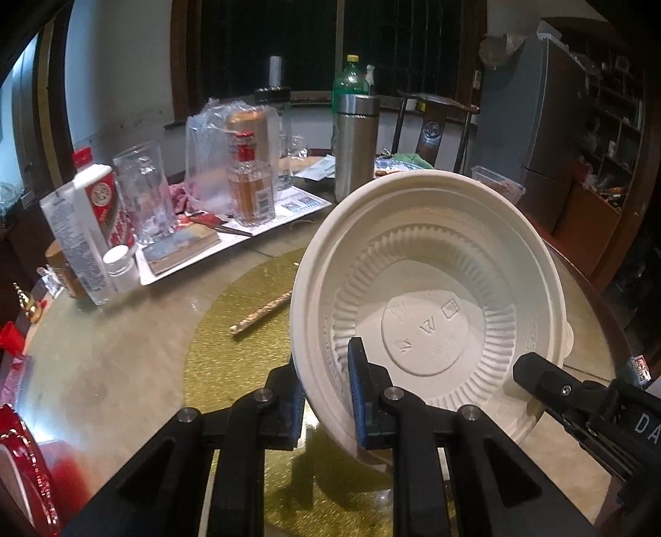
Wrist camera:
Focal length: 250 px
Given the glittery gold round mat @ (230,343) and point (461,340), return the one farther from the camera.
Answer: Farther: the glittery gold round mat @ (230,343)
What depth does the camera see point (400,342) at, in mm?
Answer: Depth: 135 mm.
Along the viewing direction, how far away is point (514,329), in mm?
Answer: I'd say 122 mm.
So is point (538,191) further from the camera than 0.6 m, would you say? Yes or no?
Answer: Yes.
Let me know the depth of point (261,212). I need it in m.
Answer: Close to 0.345 m.
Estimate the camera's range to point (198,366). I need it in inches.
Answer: It's 7.7 in away.
